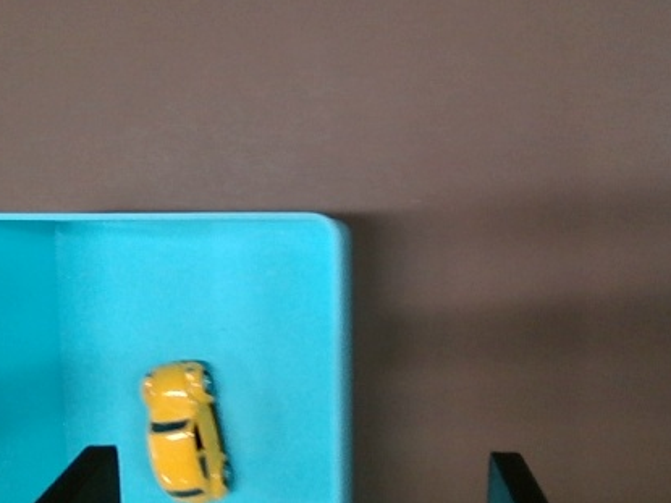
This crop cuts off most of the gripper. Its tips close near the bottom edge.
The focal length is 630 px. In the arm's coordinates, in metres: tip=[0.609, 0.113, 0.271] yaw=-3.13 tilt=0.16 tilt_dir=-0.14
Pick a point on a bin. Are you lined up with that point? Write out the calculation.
Bin: pixel (337, 343)
Spot straight below the gripper: (392, 315)
Error right in the image ≈ -0.022 m
Error up in the image ≈ 0.000 m
Image right, in the arm's axes = (cos(yaw), sin(yaw)) = (cos(-3.13), sin(-3.13)) = (-1.000, -0.012)
Image up, in the arm's axes = (-sin(yaw), cos(yaw)) = (0.012, -1.000)
Move = error right × image right + error up × image up = -0.022 × (-1.000, -0.012) + 0.000 × (0.012, -1.000) = (0.022, 0.000) m
Target = tip + move = (0.609, 0.113) + (0.022, 0.000) = (0.631, 0.113) m
Length of the move = √(0.022² + 0.000²) = 0.022 m
Lined up (within 0.02 m)? 0.022 ≥ 0.02, so no
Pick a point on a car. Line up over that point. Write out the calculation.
Car: pixel (181, 432)
Spot straight below the gripper: (392, 315)
Error right in the image ≈ -0.143 m
Error up in the image ≈ -0.078 m
Image right, in the arm's axes = (cos(yaw), sin(yaw)) = (cos(-3.13), sin(-3.13)) = (-1.000, -0.012)
Image up, in the arm's axes = (-sin(yaw), cos(yaw)) = (0.012, -1.000)
Move = error right × image right + error up × image up = -0.143 × (-1.000, -0.012) + (-0.078) × (0.012, -1.000) = (0.142, 0.080) m
Target = tip + move = (0.609, 0.113) + (0.142, 0.080) = (0.751, 0.193) m
Length of the move = √(0.142² + 0.080²) = 0.163 m
Lined up before moving (within 0.02 m)? 0.163 ≥ 0.02, so no
